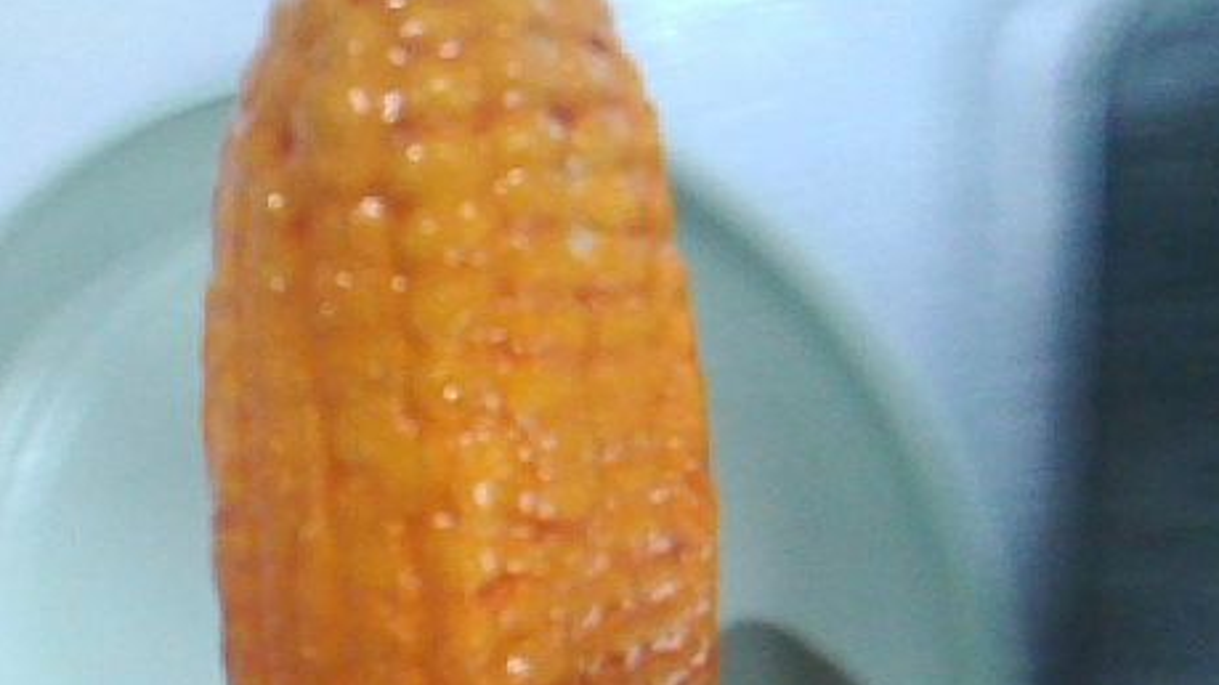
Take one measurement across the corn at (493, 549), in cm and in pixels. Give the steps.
True size: about 4.0 cm
Edge pixels: (219, 571), (715, 533)
Apparent size = sqrt((715 - 219)^2 + (571 - 533)^2) = 497 px
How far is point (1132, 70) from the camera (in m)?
0.17
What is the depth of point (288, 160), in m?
0.10
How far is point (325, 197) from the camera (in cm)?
9.5
